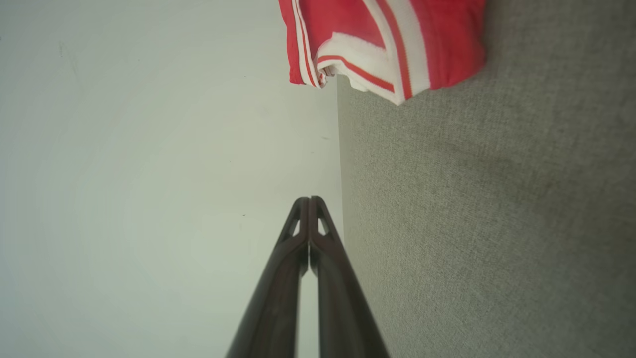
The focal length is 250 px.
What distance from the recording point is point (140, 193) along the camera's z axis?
0.581 meters

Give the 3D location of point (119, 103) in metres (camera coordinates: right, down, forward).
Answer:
(-0.437, -0.213, 0.527)

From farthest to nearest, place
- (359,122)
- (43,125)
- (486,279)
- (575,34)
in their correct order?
(43,125)
(359,122)
(486,279)
(575,34)

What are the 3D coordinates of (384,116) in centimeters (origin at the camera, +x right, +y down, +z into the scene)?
(6.2, -7.7, 22.8)

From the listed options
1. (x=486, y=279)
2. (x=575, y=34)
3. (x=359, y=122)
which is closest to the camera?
(x=575, y=34)

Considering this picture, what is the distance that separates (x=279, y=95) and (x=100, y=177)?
1.547 ft

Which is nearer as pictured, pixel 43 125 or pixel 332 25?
pixel 332 25

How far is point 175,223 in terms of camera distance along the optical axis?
1.974 ft

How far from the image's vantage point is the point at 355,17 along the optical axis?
13.1cm

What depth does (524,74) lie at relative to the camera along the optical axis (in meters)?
0.097

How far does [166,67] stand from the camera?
19.53 inches

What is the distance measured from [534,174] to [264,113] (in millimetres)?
506

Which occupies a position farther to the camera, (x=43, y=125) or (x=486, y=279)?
(x=43, y=125)

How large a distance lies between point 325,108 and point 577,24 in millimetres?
475

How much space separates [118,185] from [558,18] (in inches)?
29.46

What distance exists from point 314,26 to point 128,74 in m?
0.565

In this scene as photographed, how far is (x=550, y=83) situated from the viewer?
8.8 cm

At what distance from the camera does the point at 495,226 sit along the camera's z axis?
0.125 m

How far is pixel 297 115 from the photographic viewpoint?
1.732ft

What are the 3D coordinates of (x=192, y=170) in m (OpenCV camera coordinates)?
(-0.291, -0.067, 0.565)

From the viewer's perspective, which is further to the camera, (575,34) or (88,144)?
(88,144)

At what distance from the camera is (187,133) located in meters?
0.542

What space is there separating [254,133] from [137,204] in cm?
33.9
